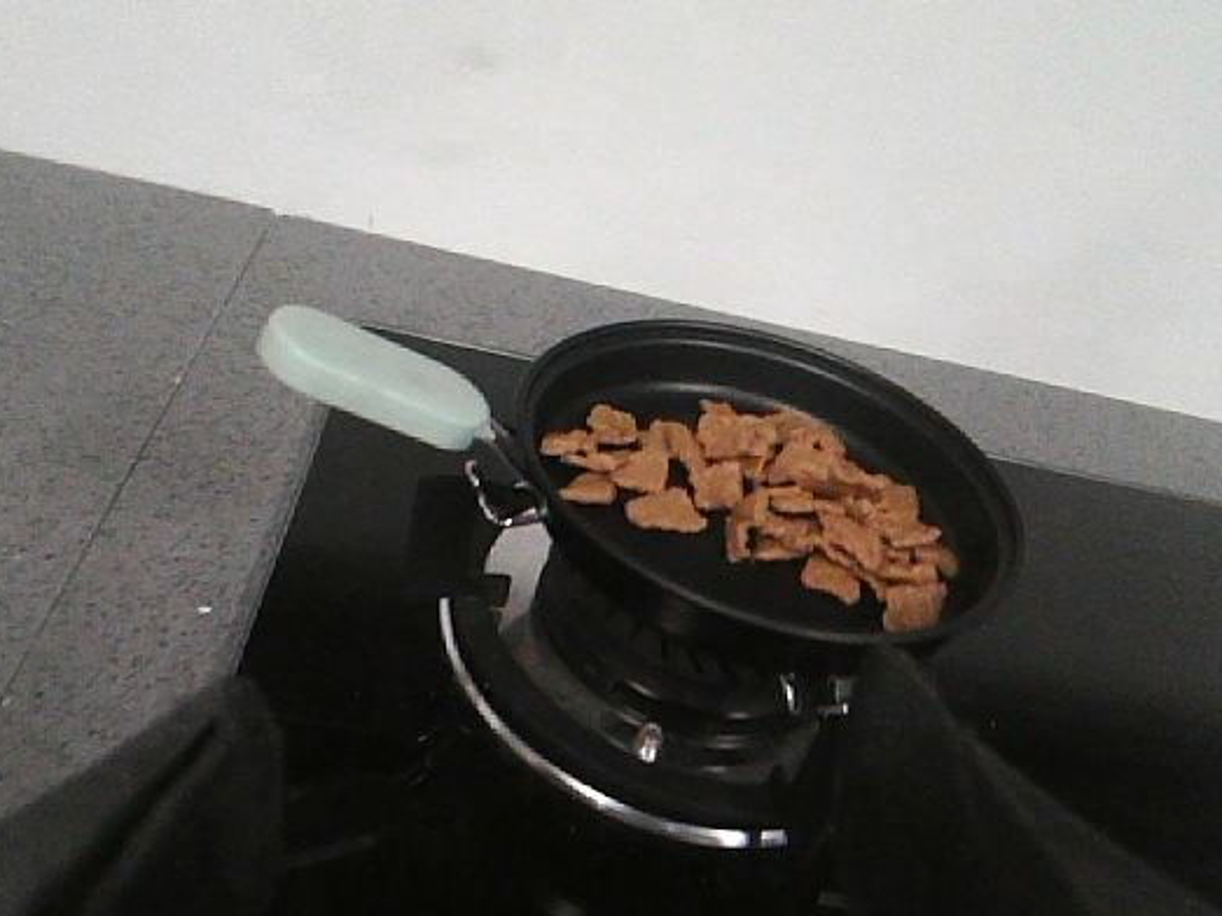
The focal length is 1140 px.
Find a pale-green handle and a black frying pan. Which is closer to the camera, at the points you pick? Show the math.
Pale-green handle: pixel (330, 361), depth ≈ 29.4 cm
Black frying pan: pixel (650, 368), depth ≈ 41.7 cm
Comparison: 29.4 < 41.7
Closer to the camera: pale-green handle
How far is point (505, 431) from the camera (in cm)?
34.2
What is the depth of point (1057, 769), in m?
0.407
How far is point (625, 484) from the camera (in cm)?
36.0
